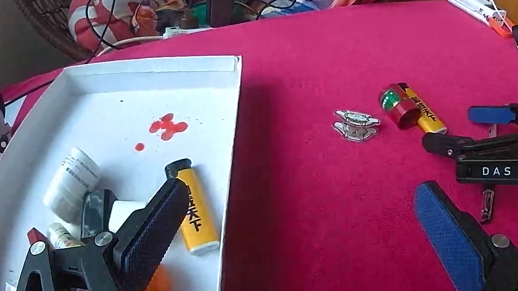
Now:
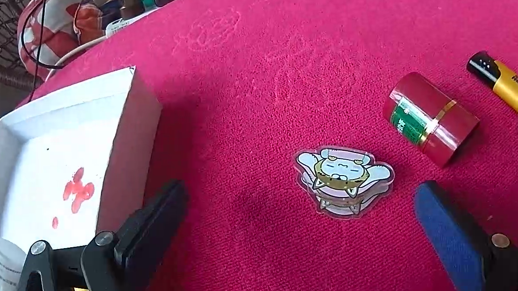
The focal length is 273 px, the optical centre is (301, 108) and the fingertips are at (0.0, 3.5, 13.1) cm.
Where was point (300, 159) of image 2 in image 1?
[337, 112]
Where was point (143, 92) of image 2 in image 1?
[242, 73]
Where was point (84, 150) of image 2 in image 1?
[173, 103]
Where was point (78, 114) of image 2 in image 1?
[168, 78]
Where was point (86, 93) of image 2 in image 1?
[182, 65]
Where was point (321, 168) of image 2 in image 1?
[347, 116]
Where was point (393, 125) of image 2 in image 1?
[380, 104]
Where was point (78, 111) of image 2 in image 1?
[169, 77]
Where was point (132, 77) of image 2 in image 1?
[242, 62]
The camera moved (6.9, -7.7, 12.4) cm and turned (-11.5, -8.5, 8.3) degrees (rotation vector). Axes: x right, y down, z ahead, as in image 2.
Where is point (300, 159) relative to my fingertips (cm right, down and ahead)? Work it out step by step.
In image 1: (337, 112)
Lens distortion: small
Corrected for the turn = (337, 112) rotated by (11.5, 8.5, -8.3) degrees = (377, 47)
Shift in y = 47 - 159 = -112 px
Pixels from centre = 47 - 108 = -61 px
Depth = (focal length * move down - pixels from centre * move ahead) / shift = (273 * (-7.7) - (-61) * 12.4) / (-112) = (-2102.1 - (-756.4)) / (-112) = -1345.7 / (-112) = 12.0 cm
Right of the camera = (x - centre x) * depth / focal length = (300 - 301) * 12.0 / 273 = 0.0 cm
Down from the camera = (y - centre y) * depth / focal length = (159 - 108) * 12.0 / 273 = 2.2 cm
From the fingertips = (right, down, depth) - fingertips = (0.0, 2.2, 12.0) - (0.0, 3.5, 13.1) = (0.0, -1.3, -1.1) cm
Would closing now pinch that exact spot? maybe
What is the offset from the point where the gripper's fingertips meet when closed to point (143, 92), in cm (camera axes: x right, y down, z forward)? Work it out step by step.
In image 1: (242, 73)
Lens distortion: too large to triangulate
Estimated depth ~ 15.0 cm
Right of the camera ~ -9.9 cm
Down from the camera ~ -1.0 cm
From the fingertips = (right, down, depth) - fingertips = (-9.9, -1.0, 15.0) - (0.0, 3.5, 13.1) = (-9.9, -4.5, 1.9) cm
Would closing now pinch that exact spot? no
